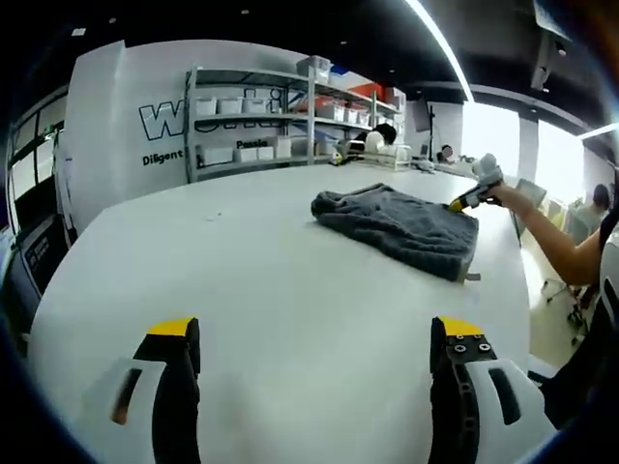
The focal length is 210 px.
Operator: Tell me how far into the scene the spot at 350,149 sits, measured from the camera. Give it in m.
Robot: Looks like 1.462 metres.
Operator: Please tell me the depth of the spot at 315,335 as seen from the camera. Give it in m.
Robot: Roughly 0.165 metres.
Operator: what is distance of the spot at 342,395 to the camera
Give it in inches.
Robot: Close to 4.3 inches.
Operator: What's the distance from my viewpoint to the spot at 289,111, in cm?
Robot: 282.1 centimetres or so.
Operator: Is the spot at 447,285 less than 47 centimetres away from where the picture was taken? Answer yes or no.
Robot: yes
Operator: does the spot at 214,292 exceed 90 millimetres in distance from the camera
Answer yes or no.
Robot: yes
